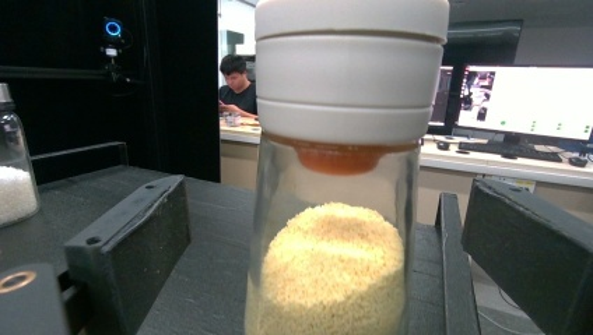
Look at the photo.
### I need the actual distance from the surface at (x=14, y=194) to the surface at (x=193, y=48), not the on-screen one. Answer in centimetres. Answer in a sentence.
I'd say 127.7 cm.

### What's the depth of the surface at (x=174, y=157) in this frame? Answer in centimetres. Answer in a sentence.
It's 142.5 cm away.

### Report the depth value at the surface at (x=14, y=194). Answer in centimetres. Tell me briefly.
22.0 cm or so.

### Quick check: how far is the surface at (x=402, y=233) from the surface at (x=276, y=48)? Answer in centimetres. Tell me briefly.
Just about 6.3 cm.

